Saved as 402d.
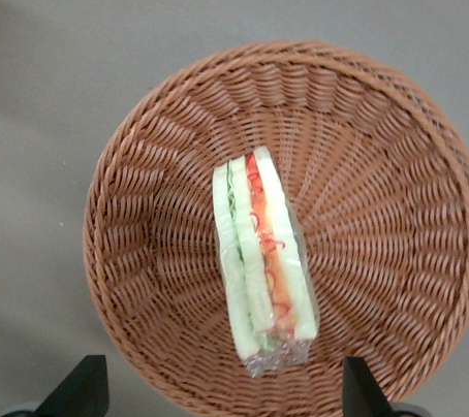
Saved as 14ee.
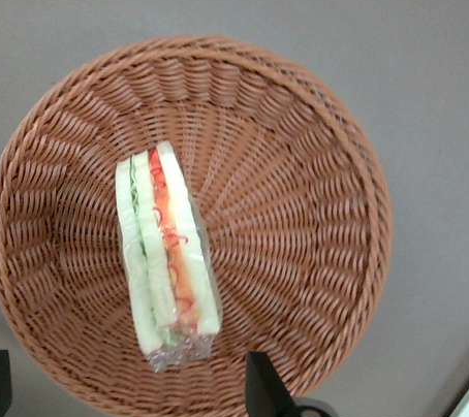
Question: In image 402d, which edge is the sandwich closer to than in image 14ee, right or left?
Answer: right

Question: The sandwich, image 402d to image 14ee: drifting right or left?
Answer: left

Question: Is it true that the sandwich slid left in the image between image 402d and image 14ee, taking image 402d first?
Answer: yes

